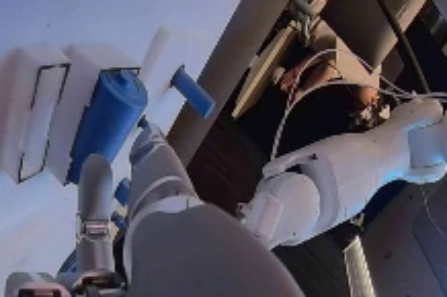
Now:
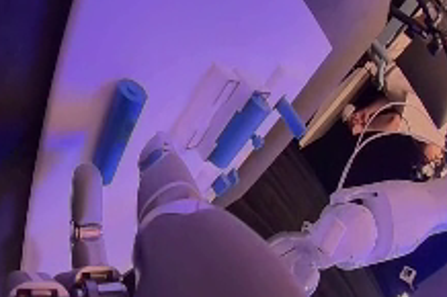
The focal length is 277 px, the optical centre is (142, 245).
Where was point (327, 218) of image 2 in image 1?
[261, 196]
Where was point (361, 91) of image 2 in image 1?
[289, 50]
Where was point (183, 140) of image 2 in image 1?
[15, 169]
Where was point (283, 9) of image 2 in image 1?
out of view
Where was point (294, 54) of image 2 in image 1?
[180, 9]
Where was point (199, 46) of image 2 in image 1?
out of view
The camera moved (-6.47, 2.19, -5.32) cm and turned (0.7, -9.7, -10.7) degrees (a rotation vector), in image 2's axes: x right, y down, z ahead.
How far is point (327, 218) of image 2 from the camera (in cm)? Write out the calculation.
Match in image 1: (261, 196)
Lens distortion: too large to triangulate
Depth by eye ≈ 38.2 cm
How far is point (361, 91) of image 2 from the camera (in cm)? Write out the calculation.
Match in image 1: (289, 50)
Lens distortion: too large to triangulate
Depth by eye ≈ 133.4 cm
